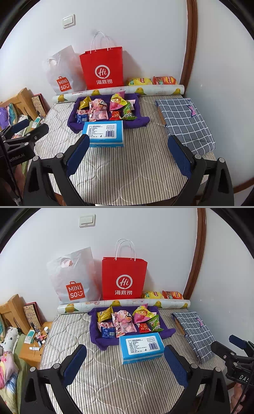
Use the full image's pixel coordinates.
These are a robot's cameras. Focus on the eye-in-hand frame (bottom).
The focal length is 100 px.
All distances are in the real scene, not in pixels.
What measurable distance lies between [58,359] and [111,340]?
237 mm

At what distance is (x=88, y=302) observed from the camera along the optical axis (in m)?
0.478

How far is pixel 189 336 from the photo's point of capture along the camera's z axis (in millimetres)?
396

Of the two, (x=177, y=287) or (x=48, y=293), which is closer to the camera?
(x=48, y=293)

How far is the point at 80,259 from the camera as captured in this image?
32.8 cm

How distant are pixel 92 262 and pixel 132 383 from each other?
21.23 inches

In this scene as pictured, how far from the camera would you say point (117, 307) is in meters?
0.511

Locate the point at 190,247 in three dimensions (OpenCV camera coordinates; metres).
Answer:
(0.492, -0.536, 0.469)

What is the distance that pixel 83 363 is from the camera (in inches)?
11.94

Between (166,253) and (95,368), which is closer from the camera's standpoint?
(95,368)

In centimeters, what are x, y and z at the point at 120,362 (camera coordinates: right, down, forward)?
(-1.9, 16.1, 32.8)

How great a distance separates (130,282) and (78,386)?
20.28 inches

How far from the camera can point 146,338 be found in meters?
0.347

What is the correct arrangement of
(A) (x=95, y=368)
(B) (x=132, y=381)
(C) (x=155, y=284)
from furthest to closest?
(C) (x=155, y=284) > (A) (x=95, y=368) > (B) (x=132, y=381)

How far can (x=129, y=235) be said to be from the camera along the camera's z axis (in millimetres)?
398

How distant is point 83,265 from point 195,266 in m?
0.789

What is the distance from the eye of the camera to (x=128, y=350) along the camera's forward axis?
0.999 feet
